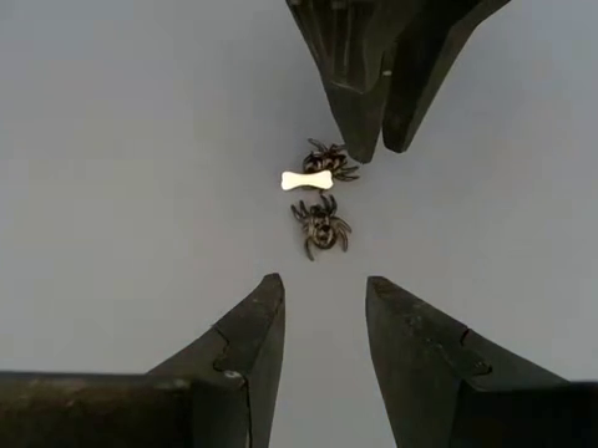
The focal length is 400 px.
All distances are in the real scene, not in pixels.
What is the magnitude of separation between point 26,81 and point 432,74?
0.662 feet

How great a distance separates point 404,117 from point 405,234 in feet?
0.188

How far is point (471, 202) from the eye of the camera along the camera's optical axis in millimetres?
211

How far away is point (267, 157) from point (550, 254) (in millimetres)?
151

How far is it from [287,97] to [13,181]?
145 mm

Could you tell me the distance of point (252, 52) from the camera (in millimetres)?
220

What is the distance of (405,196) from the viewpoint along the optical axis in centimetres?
20.9

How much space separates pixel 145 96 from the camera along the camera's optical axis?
20.8cm

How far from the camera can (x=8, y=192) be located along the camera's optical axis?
0.189 meters

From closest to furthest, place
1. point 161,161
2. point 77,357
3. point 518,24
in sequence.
point 77,357
point 161,161
point 518,24

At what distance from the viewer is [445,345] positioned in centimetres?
6.9

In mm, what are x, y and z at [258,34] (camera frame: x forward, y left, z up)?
(224, 23, 106)

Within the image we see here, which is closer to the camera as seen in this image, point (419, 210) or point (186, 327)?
point (186, 327)

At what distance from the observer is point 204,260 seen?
0.626 feet

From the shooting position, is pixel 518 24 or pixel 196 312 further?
pixel 518 24

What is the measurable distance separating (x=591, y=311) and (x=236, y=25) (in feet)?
0.776

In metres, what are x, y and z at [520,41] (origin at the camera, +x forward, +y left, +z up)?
(0.239, -0.127, 0.105)

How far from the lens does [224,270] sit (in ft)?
0.625

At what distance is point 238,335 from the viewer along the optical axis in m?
0.071

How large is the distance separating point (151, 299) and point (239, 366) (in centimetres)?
13.8

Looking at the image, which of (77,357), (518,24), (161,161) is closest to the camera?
(77,357)

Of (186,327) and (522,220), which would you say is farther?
(522,220)

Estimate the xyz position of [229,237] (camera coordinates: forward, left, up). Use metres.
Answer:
(0.195, 0.034, -0.006)
